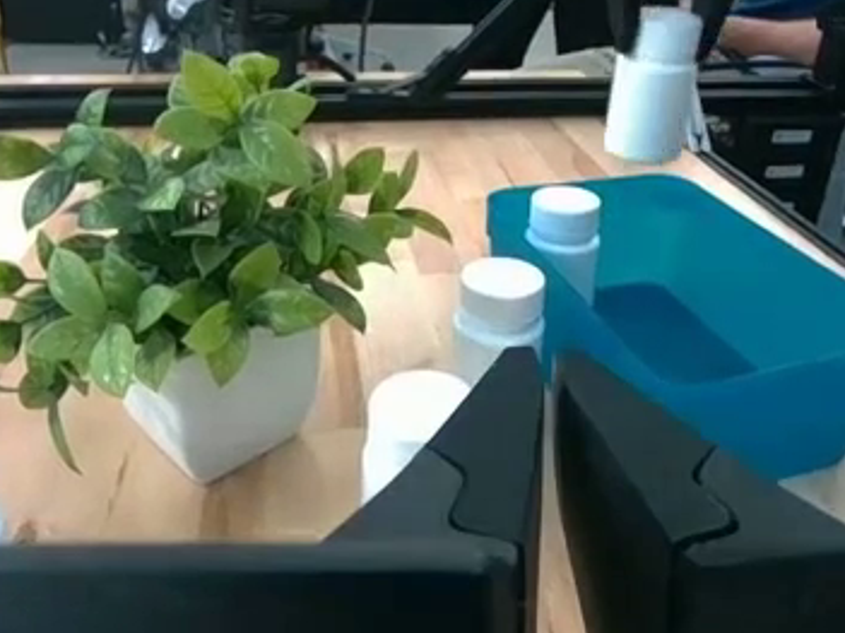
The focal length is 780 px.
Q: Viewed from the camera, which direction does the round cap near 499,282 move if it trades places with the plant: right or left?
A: Left.
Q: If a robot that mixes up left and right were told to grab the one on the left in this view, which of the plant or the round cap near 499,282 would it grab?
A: The round cap.
